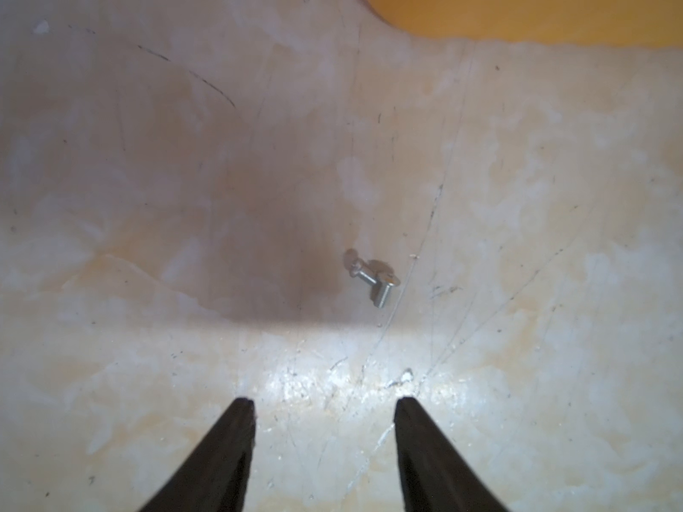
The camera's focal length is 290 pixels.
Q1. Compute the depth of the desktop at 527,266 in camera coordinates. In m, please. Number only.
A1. 0.148

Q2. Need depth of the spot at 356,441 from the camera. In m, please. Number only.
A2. 0.151

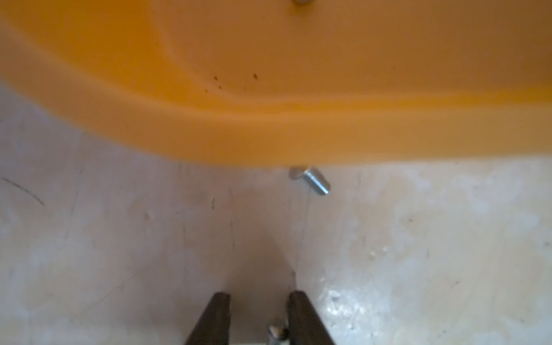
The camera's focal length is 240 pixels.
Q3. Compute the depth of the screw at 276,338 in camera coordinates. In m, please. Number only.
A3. 0.100

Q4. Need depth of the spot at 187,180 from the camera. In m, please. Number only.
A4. 0.092

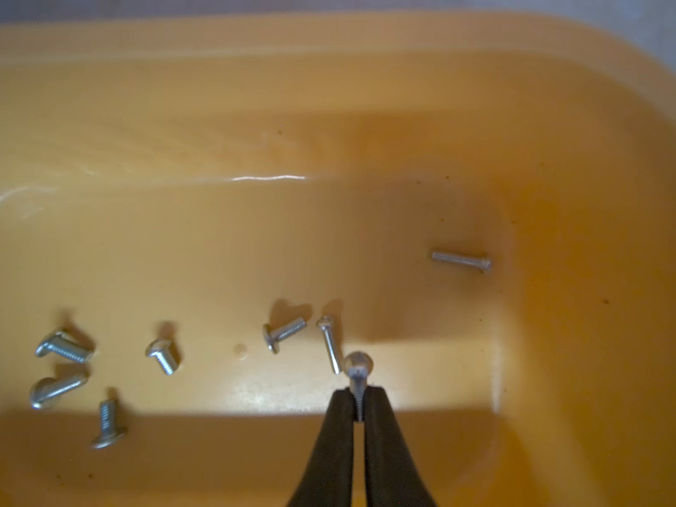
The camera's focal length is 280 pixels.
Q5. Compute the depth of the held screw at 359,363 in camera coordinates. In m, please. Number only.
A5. 0.118

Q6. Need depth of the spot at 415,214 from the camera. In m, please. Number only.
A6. 0.108

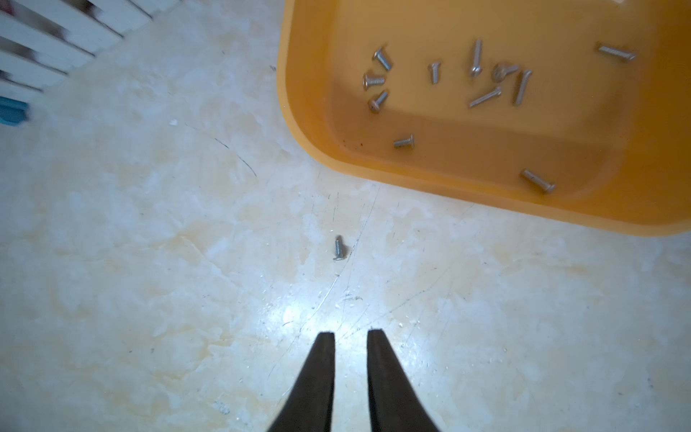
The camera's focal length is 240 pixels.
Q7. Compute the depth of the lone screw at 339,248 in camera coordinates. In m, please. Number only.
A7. 0.206

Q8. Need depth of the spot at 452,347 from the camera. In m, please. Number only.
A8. 0.202

